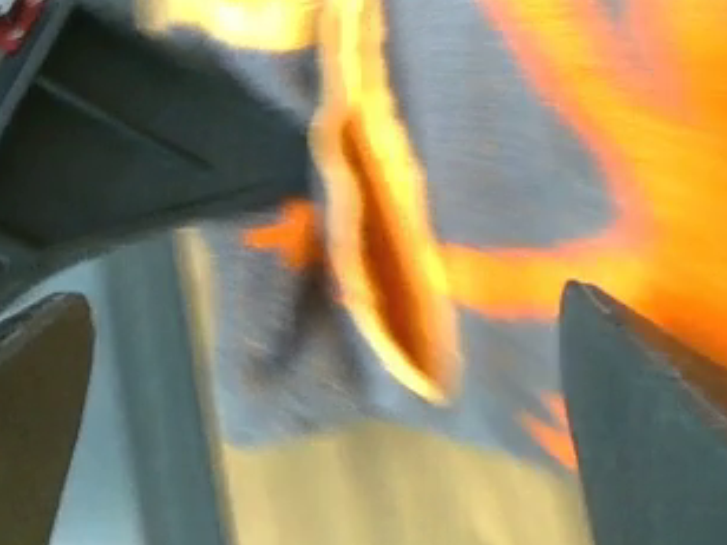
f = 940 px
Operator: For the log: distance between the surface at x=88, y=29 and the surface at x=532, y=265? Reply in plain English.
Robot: The vector from the surface at x=88, y=29 to the surface at x=532, y=265 has a length of 5.0 inches.
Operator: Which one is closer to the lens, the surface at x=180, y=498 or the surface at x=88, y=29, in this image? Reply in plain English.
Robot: In this photo, of the surface at x=180, y=498 and the surface at x=88, y=29, the one closer to the camera is the surface at x=88, y=29.
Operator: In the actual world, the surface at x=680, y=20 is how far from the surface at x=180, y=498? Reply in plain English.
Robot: Taking depth into account, the surface at x=680, y=20 and the surface at x=180, y=498 are 13.8 inches apart.
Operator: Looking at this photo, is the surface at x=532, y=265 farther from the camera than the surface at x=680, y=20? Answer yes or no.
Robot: Yes.
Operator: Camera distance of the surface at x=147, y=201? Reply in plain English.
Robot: From the viewpoint of this photo, the surface at x=147, y=201 is 9.2 inches away.
